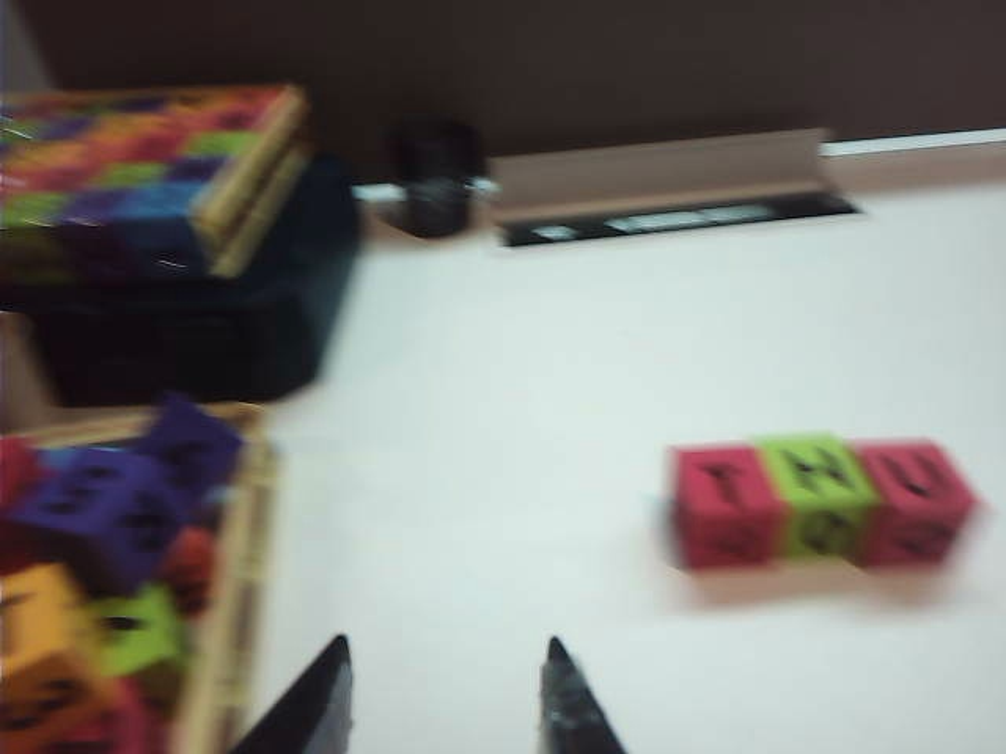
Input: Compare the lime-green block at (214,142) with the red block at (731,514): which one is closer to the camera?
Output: The red block
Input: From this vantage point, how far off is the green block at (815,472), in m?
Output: ~0.402 meters
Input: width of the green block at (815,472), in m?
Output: ~0.049 meters
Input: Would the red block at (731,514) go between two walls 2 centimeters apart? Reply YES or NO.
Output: NO
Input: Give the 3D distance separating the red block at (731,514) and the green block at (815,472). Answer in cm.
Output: ~5.9 centimeters
